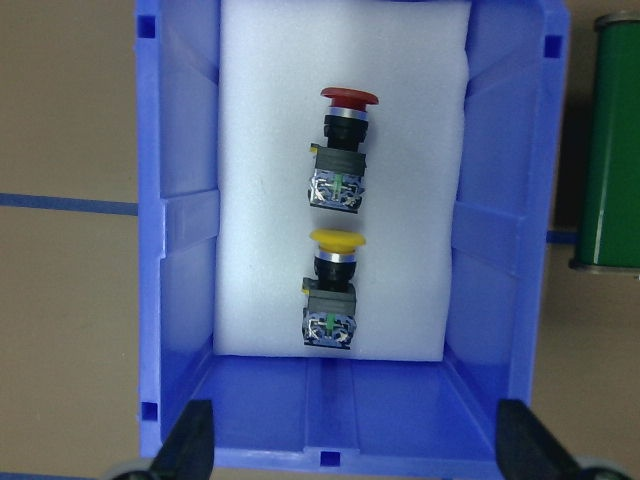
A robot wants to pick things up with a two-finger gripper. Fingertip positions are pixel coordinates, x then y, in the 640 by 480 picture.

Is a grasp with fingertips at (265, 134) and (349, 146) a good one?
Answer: No

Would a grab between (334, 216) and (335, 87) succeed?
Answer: No

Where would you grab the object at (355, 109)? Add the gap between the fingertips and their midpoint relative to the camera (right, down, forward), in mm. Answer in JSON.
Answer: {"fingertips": [[296, 146], [380, 158]], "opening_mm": 60, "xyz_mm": [11, -63, 329]}

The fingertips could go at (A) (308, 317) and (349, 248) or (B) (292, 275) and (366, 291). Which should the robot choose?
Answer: B

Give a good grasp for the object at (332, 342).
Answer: [[288, 279], [369, 287]]

